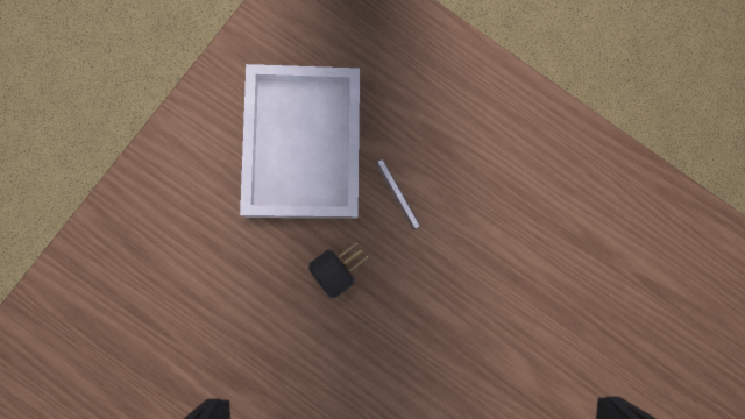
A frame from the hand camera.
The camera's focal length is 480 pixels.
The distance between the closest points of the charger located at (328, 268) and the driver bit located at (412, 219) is 1.7 in.
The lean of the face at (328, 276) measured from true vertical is 90°.
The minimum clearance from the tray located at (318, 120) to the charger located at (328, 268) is 0.8 in.
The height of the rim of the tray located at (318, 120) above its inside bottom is 0.4 in.
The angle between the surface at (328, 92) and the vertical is 90°.
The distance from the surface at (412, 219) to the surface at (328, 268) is 3.1 in.
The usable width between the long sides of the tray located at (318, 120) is 2.8 in.
